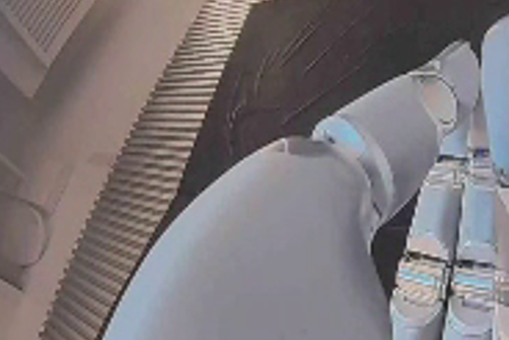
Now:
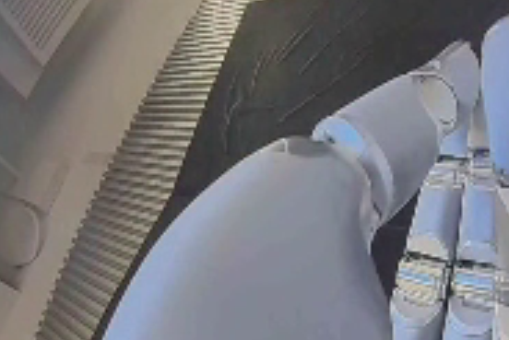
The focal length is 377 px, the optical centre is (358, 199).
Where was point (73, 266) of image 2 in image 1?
[77, 267]
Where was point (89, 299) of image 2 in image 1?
[93, 300]
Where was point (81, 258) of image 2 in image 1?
[85, 258]
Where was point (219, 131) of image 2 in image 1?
[223, 132]
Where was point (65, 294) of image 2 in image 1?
[68, 294]
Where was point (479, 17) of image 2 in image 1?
[482, 18]
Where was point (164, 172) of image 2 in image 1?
[166, 173]
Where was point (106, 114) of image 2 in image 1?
[110, 115]
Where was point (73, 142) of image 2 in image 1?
[77, 143]
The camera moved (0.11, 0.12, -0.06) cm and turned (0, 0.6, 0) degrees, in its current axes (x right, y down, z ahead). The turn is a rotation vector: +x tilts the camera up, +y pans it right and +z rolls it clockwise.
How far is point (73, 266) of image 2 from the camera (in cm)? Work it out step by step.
In image 1: (77, 267)
Lens distortion: too large to triangulate
Estimated depth ~ 113.0 cm
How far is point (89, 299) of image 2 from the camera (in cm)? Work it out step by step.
In image 1: (93, 300)
Lens distortion: too large to triangulate
Estimated depth ~ 102.5 cm
